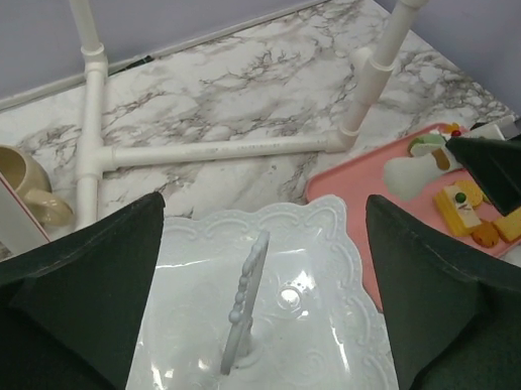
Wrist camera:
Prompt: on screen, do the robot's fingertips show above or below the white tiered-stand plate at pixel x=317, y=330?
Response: In the frame, the robot's fingertips are above the white tiered-stand plate at pixel x=317, y=330.

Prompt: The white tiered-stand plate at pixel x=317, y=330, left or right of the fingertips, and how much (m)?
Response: Should be 0.026 m to the right.

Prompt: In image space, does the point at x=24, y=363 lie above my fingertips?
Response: No.

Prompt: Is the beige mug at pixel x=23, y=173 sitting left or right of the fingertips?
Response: Going by the photo, left.

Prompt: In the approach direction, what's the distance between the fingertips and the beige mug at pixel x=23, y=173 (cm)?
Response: Approx. 18.7 cm.

